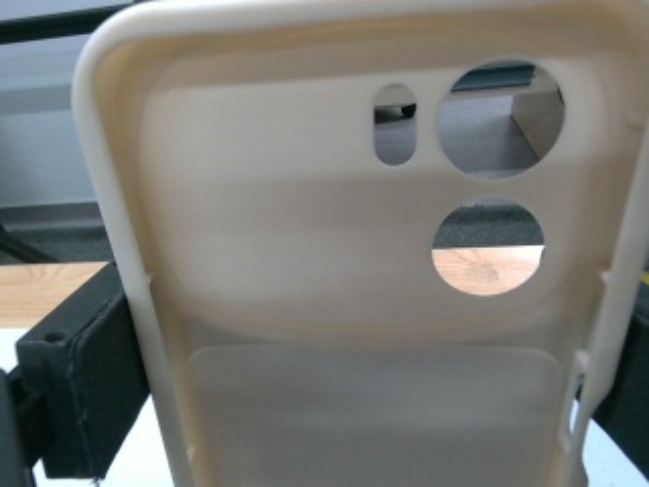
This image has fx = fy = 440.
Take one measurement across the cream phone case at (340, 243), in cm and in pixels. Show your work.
True size ≈ 7.9 cm
Opposite edges: (112, 243), (647, 243)
Size in pixels = 647 − 112 = 535 px
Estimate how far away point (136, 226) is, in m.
0.069
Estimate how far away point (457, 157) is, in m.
1.635
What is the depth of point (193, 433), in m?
0.087
